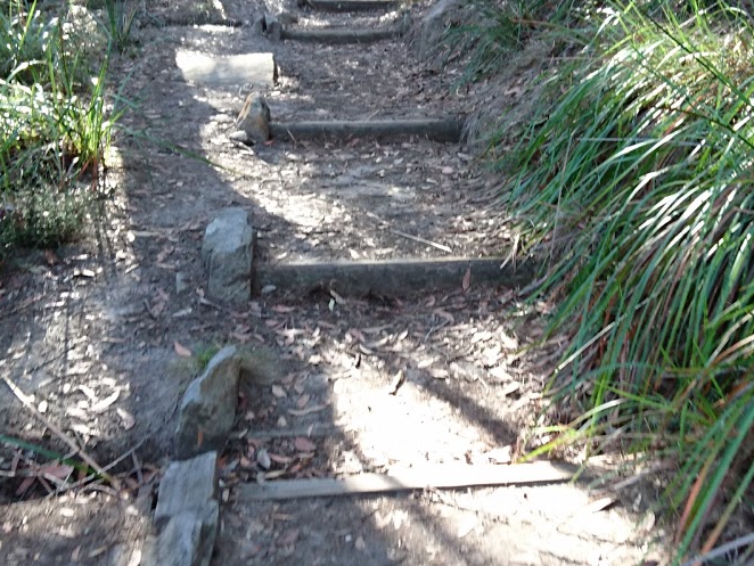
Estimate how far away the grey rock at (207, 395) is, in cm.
251.2
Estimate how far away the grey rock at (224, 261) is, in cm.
320.3
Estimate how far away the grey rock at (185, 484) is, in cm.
230.5
